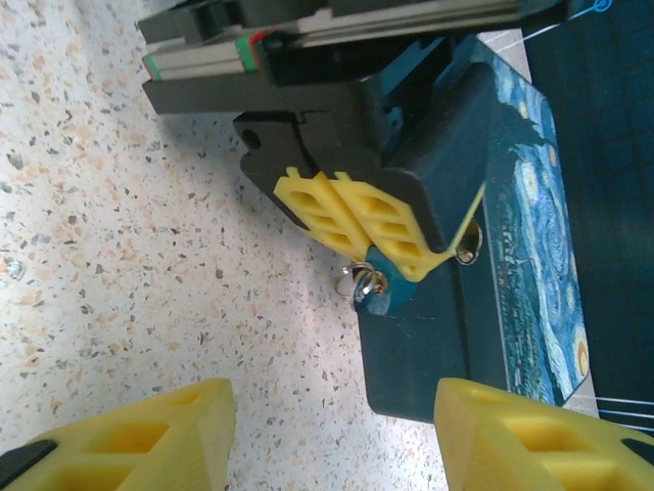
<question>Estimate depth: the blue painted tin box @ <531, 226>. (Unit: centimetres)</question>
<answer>19.2 centimetres</answer>
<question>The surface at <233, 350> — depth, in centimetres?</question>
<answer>15.2 centimetres</answer>
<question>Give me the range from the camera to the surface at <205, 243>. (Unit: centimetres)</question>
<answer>15.0 centimetres</answer>
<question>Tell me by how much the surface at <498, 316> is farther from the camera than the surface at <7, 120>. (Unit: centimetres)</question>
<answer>4.5 centimetres</answer>
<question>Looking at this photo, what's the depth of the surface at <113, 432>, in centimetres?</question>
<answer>7.0 centimetres</answer>
